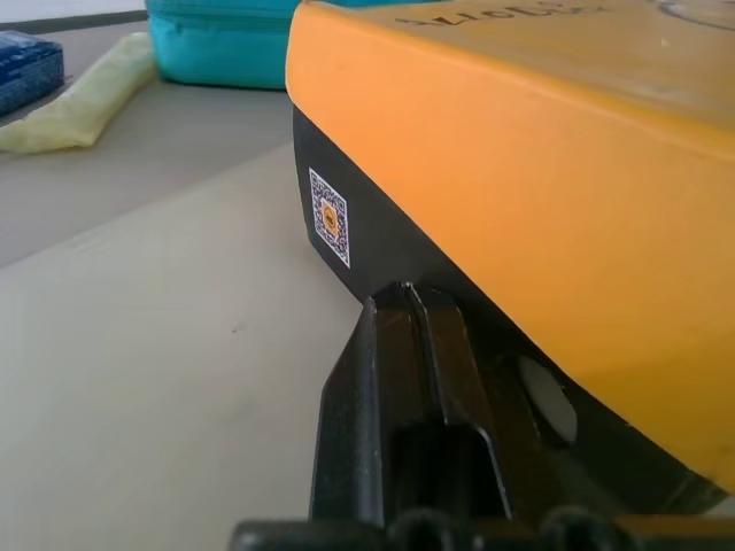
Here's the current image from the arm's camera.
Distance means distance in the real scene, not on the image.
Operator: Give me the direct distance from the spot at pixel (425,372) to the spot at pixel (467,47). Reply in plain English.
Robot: Straight line: 5.0 centimeters.
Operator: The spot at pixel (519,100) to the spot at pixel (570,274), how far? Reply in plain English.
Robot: Straight line: 2.5 centimeters.
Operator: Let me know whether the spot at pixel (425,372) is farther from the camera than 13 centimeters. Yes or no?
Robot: No
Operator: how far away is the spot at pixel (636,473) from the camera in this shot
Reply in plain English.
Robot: I'd estimate 6.5 centimeters.
